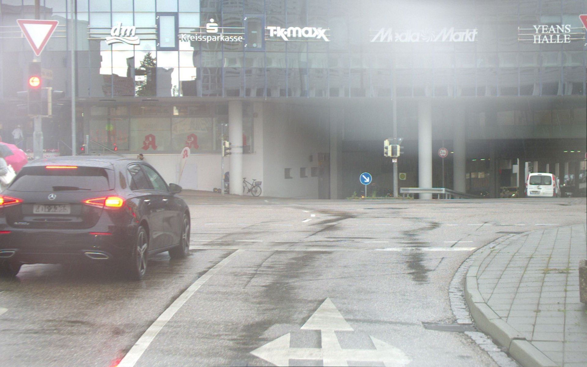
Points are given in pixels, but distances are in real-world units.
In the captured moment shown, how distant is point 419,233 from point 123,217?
8829mm

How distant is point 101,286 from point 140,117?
5113 centimetres

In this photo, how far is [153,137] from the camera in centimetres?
6231

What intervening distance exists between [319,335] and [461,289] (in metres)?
3.70

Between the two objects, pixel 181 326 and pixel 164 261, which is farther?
pixel 164 261

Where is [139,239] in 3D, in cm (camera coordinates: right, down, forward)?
(-172, 67, 1183)

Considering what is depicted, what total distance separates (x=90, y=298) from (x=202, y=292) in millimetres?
1256

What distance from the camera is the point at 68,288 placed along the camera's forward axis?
11.5m

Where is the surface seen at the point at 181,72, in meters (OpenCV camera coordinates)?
(-5.98, -5.83, 57.14)

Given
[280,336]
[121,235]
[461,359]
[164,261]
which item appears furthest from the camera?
[164,261]

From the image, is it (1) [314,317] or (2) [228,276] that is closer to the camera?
(1) [314,317]

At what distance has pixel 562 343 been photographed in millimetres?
8303

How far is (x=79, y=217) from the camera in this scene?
38.6ft

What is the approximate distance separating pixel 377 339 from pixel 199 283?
3970 mm

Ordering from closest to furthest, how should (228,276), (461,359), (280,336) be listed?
(461,359) < (280,336) < (228,276)

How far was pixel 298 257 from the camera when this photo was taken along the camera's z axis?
15393 millimetres

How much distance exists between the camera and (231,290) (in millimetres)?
11601

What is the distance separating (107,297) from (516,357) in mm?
4837

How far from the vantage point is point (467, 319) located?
1009 cm

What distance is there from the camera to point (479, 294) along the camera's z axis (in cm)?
1128

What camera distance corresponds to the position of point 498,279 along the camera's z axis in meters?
12.1

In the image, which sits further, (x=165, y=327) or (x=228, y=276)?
(x=228, y=276)

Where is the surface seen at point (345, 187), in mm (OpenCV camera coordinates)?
(3776, 522, 73074)
